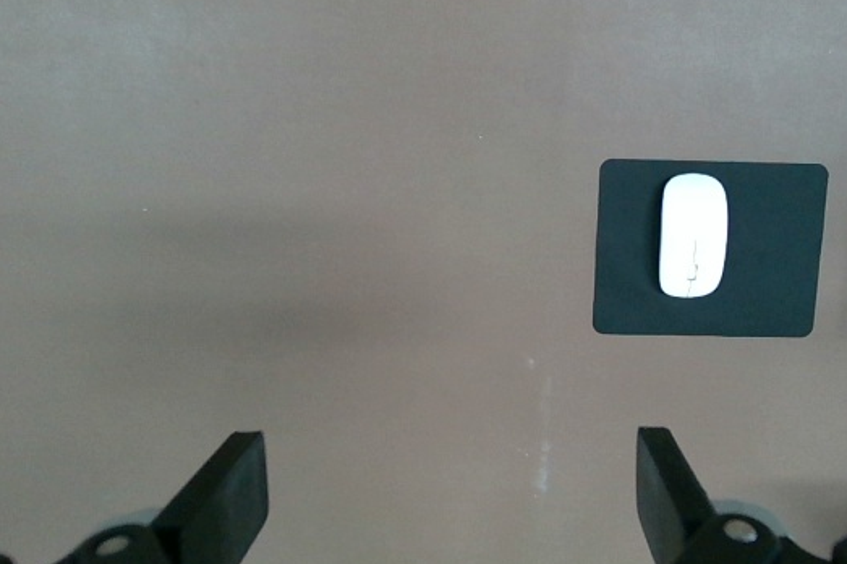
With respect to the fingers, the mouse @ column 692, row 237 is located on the right.
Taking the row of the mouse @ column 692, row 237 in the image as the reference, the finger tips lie below it.
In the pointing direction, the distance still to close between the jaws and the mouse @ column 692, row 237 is 387 millimetres.
